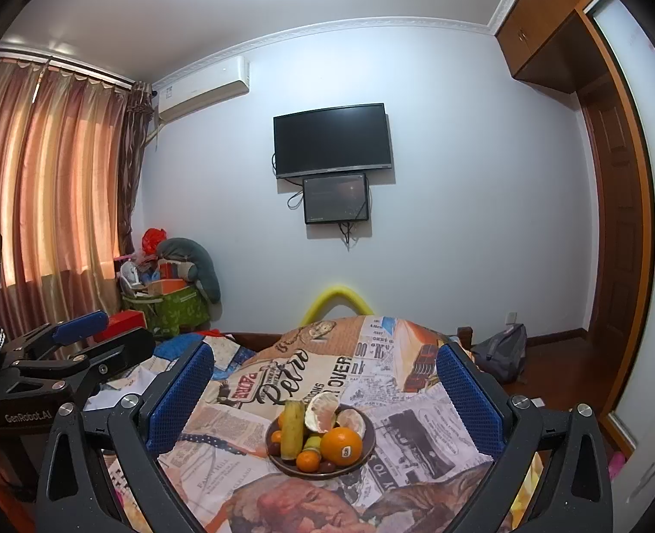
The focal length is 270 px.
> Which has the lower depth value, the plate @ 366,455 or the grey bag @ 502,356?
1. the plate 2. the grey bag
1
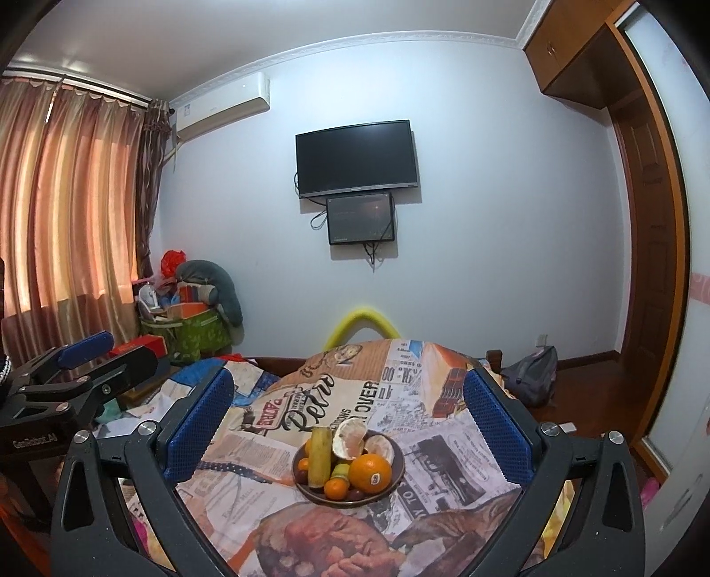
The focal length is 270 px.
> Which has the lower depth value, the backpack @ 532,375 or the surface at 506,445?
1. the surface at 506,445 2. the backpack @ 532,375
1
